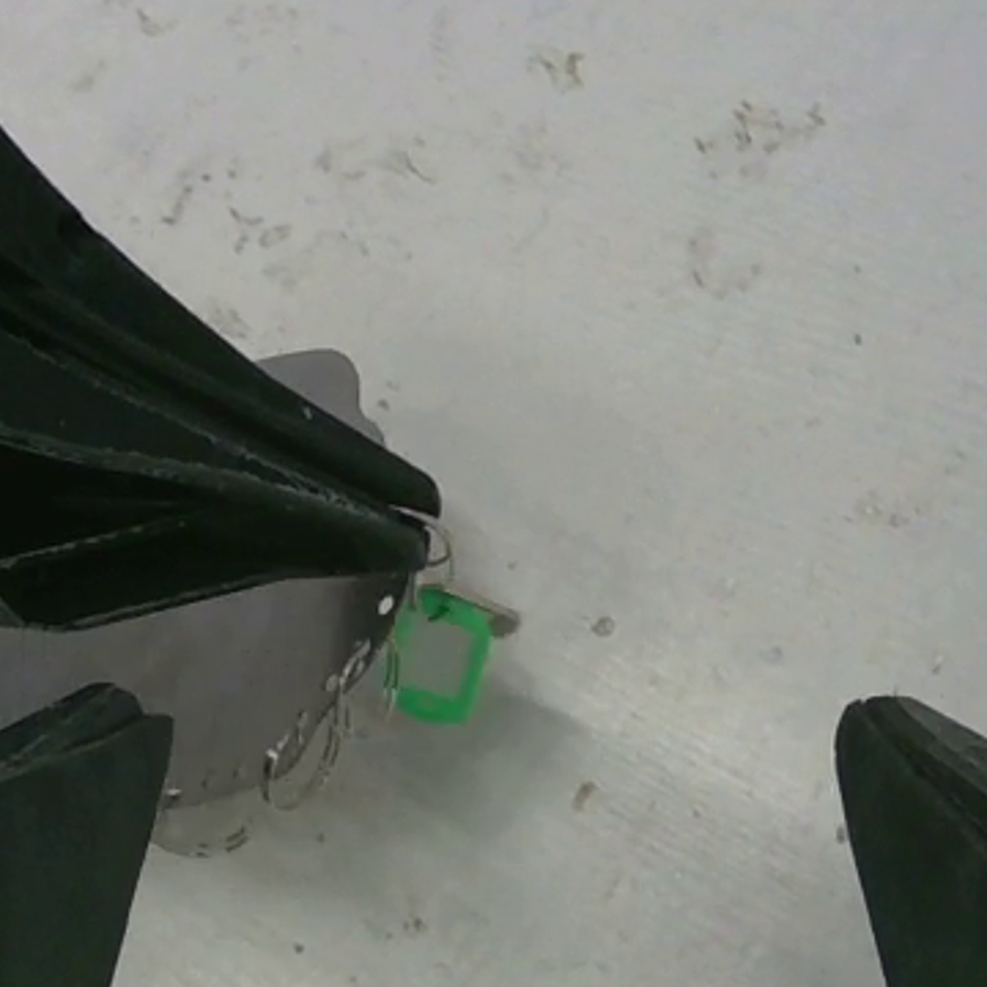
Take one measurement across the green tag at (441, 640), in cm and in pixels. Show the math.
True size ≈ 3.1 cm
Edge pixels: (421, 720), (454, 593)
Apparent size = √((454 − 421)² + (720 − 593)²) = 131 px
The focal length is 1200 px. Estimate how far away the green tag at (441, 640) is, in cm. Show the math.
Depth = focal length × true size / apparent size = 1200 × 3.1 / 131 = 28.4 cm
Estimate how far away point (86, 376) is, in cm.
19.0
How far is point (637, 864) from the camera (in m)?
0.28
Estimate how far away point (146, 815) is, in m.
0.14
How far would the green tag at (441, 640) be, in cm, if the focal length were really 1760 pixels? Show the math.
Depth = focal length × true size / apparent size = 1760 × 3.1 / 131 = 41.6 cm
